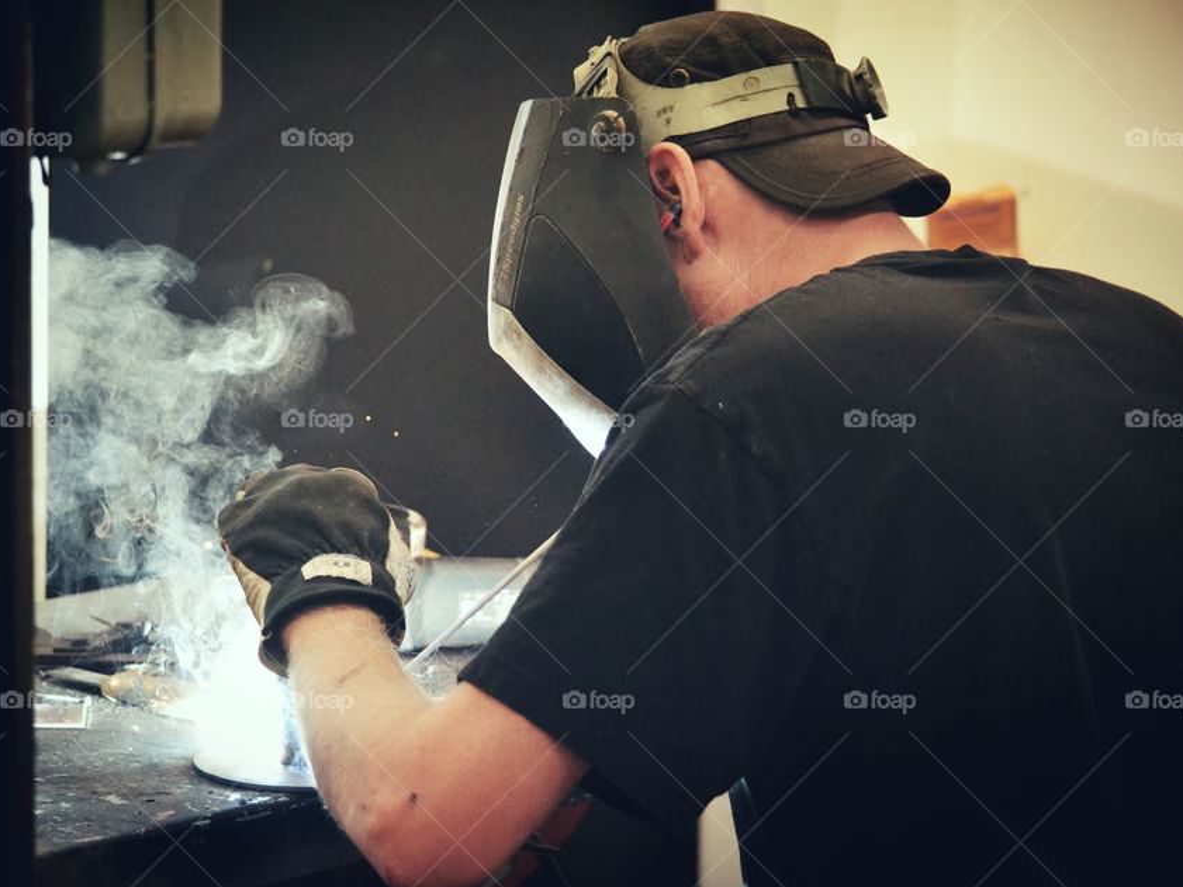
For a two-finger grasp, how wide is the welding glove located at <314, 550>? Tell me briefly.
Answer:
Roughly 13.6 centimeters.
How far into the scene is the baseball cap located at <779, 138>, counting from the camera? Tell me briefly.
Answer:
116.8 centimeters, roughly.
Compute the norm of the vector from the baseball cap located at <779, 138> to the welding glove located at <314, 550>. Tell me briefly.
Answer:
I get 41.7 centimeters.
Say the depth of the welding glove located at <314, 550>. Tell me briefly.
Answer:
Looks like 115.0 centimeters.
